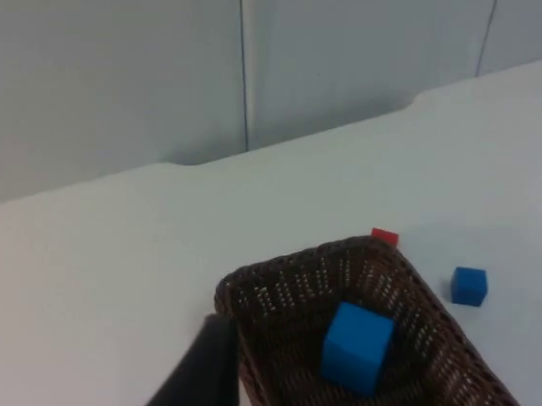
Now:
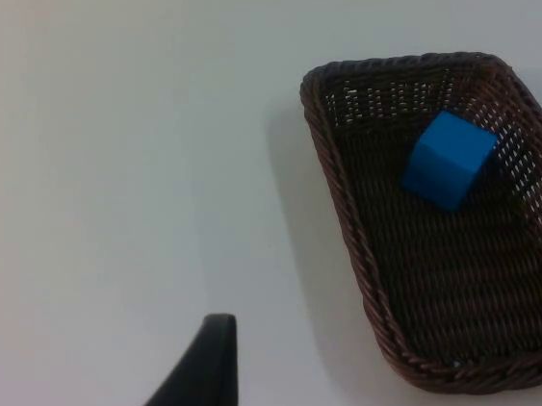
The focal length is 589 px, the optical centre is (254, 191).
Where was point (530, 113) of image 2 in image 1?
[418, 290]
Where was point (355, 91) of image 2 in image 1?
[265, 289]
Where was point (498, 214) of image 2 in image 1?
[410, 388]
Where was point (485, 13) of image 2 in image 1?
[370, 178]
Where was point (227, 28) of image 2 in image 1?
[143, 229]
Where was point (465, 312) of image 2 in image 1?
out of view
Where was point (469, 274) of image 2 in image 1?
out of view
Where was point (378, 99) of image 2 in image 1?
[287, 291]
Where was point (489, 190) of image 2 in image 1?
[399, 363]
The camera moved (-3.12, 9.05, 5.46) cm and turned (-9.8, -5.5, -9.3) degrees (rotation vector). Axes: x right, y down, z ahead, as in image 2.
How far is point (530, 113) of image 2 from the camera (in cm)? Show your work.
Match in image 1: (418, 290)
Lens distortion: small
With the camera's turn undone = (418, 290) rotated by (9.8, 5.5, 9.3) degrees = (467, 220)
Parallax in y = 220 - 113 = 107 px
Pixels from centre = 220 - 191 = 29 px
Depth = (focal length * move down - pixels from centre * move ahead) / parallax = (589 * 9.05 - 29 * 5.46) / 107 = (5330.45 - 158.34) / 107 = 5172.11 / 107 = 48.3 cm
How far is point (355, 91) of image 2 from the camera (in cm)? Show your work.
Match in image 1: (265, 289)
Lens distortion: small
With the camera's turn undone = (265, 289) rotated by (9.8, 5.5, 9.3) degrees = (313, 193)
Parallax in y = 193 - 91 = 102 px
Pixels from centre = 193 - 191 = 2 px
Depth = (focal length * move down - pixels from centre * move ahead) / parallax = (589 * 9.05 - 2 * 5.46) / 102 = (5330.45 - 10.92) / 102 = 5319.53 / 102 = 52.2 cm
